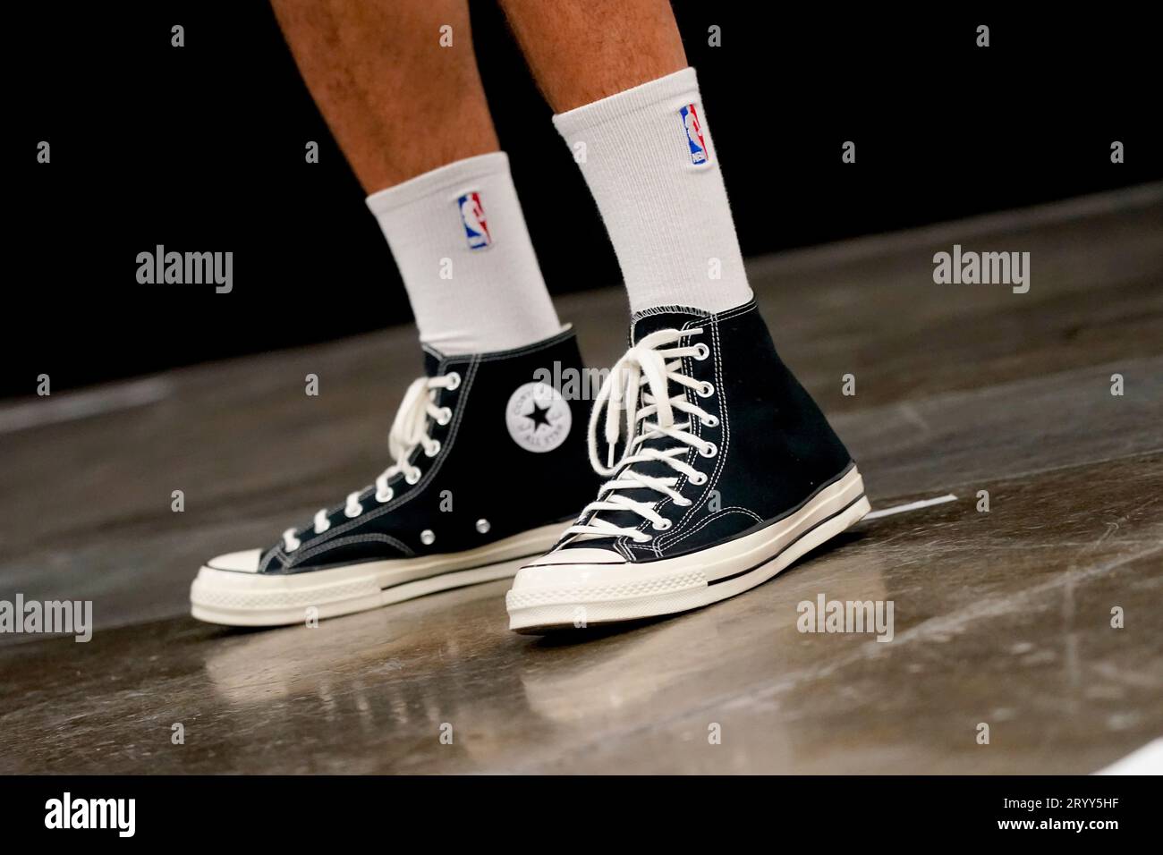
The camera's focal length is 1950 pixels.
the shoe tongue at pixel (x=658, y=444) z-depth - 4 feet
approx. length of the black high-top sneaker at pixel (x=430, y=498) - 1 foot
the black canvas upper at pixel (x=464, y=470) range from camera - 5 feet
the white crew sock at pixel (x=661, y=194) distance to camera - 4 feet
